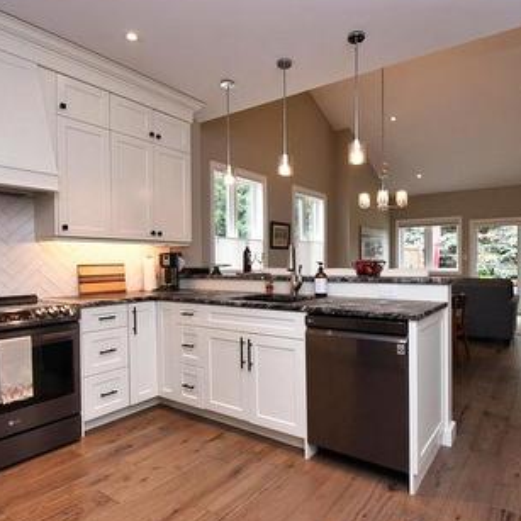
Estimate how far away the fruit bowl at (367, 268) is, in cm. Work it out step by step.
Opposite edges: (354, 268), (383, 268)
Real size ≈ 20.1 cm
Size in pixels = 383 − 354 = 29 px
Focal length ≈ 390 px
Depth = focal length × real size / size in pixels = 390 × 20.1 / 29 = 270.3 cm
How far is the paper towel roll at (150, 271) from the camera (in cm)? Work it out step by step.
Opposite edges: (149, 256), (150, 291)
Real size ≈ 32.3 cm
Size in pixels = √((150 − 149)² + (291 − 256)²) = 35 px
Depth = focal length × real size / size in pixels = 390 × 32.3 / 35 = 359.9 cm
